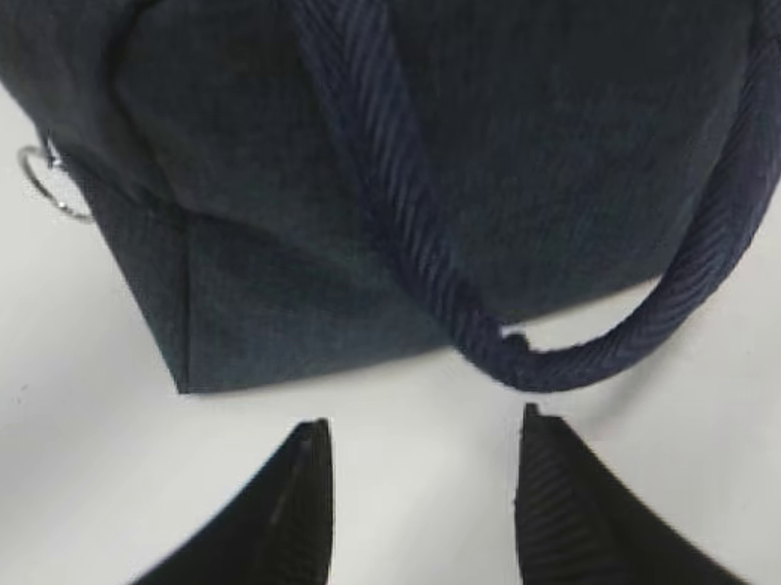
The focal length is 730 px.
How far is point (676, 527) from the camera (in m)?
0.256
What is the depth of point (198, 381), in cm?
24.8
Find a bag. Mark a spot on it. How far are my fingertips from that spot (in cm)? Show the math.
Where the fingertips would meet: at (426, 472), depth ≈ 12.1 cm
Bag: at (318, 171), depth ≈ 16.3 cm
Ahead = object depth - fingertip depth = 16.3 - 12.1 = 4.2 cm
Right of the fingertips ≈ -2.4 cm
Down from the fingertips ≈ -5.8 cm
Distance = sqrt(ahead^2 + right^2 + down^2) = sqrt(4.2^2 + (-2.4)^2 + (-5.8)^2) = 7.6 cm
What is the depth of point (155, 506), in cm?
25.4
